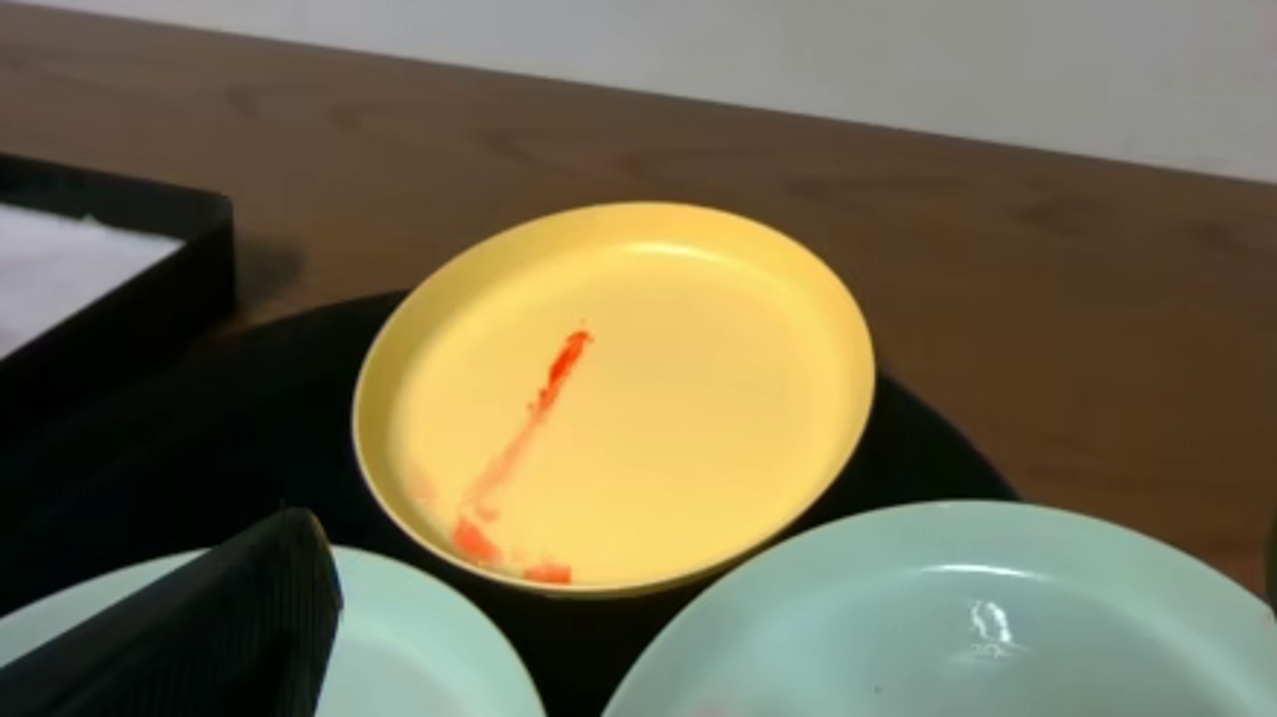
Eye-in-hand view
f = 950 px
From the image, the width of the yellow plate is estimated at 0.178 m.
